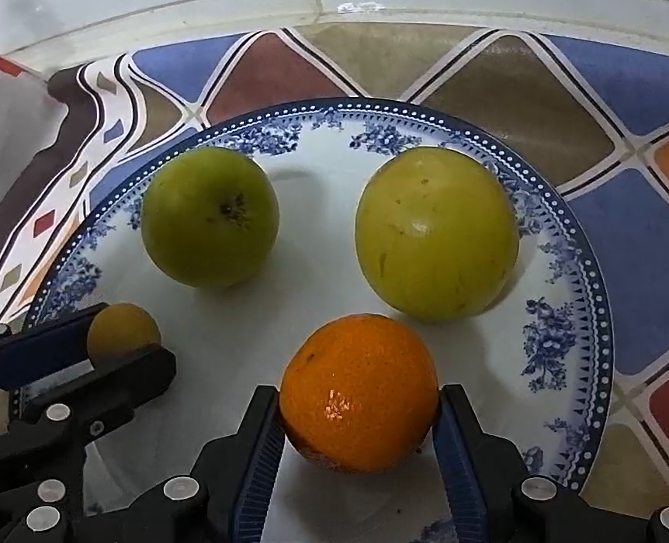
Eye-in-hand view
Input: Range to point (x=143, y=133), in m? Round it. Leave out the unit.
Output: 0.26
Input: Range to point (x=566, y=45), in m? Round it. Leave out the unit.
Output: 0.15
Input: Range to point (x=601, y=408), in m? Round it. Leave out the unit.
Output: 0.11
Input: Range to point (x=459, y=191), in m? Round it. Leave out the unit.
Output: 0.12
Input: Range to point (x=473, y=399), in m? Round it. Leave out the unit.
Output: 0.13
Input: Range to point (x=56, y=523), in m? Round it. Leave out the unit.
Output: 0.06
